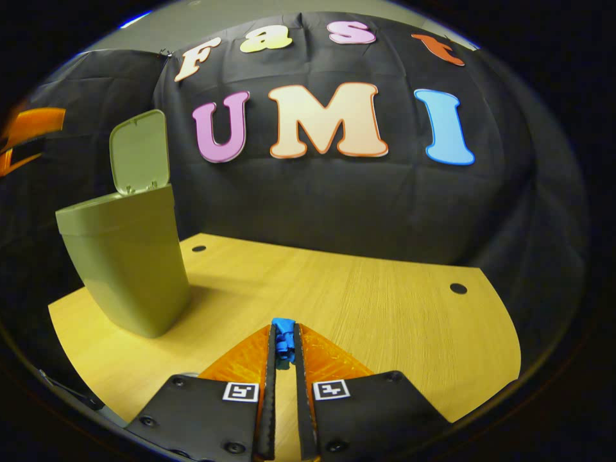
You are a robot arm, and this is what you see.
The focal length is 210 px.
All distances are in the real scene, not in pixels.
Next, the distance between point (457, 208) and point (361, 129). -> Point (457, 208) and point (361, 129) sit about 39.5 cm from each other.
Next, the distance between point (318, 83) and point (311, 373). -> Point (318, 83) and point (311, 373) sit about 75.7 cm from each other.
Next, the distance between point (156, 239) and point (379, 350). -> Point (156, 239) and point (379, 350) sit about 45.0 cm from each other.
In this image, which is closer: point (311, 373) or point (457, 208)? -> In the depth comparison of point (311, 373) and point (457, 208), the closer one is point (311, 373).
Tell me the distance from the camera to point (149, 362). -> The range from the camera to point (149, 362) is 19.8 cm.
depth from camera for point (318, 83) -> The distance between the camera and point (318, 83) comes out to 50.2 cm.
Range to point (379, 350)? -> Along the camera's viewing axis, point (379, 350) is 28.5 cm out.
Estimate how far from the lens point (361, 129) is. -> The distance between the lens and point (361, 129) is 52.7 cm.
